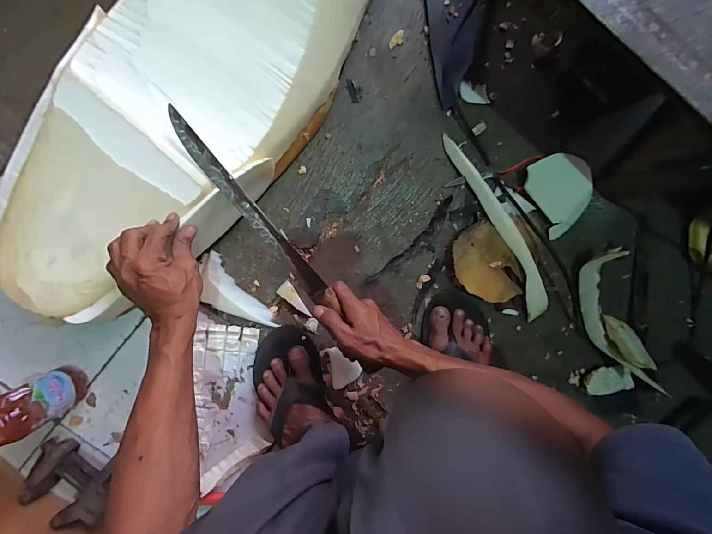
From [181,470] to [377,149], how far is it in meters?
0.493

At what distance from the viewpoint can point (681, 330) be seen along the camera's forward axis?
24.39 inches

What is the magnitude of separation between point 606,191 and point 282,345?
0.596 metres

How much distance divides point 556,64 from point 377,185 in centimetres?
33.2

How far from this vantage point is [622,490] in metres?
0.250

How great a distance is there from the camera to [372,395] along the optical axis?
620 mm

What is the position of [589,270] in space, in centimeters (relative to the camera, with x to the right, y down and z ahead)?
(37.3, 0.6, 57.0)

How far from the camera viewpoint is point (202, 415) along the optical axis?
594 millimetres

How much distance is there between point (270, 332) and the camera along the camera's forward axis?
0.600m

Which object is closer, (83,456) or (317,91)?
(317,91)

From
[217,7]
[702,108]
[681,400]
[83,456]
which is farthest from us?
[681,400]

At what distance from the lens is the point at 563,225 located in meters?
0.579

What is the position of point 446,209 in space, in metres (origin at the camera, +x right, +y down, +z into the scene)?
(0.145, -0.092, 0.573)

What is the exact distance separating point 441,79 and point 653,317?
1.750ft

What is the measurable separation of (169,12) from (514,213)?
548mm

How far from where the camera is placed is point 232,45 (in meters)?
0.450

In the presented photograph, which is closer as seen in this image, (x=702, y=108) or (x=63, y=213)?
(x=702, y=108)

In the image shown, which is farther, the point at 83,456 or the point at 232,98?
the point at 83,456

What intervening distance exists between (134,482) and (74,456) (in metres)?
0.367

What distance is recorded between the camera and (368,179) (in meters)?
0.578

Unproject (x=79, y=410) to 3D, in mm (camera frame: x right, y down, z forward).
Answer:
(-452, 235, 583)

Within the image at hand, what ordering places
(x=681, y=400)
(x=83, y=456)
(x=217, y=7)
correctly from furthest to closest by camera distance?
(x=681, y=400)
(x=83, y=456)
(x=217, y=7)

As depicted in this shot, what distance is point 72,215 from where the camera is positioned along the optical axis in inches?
18.12
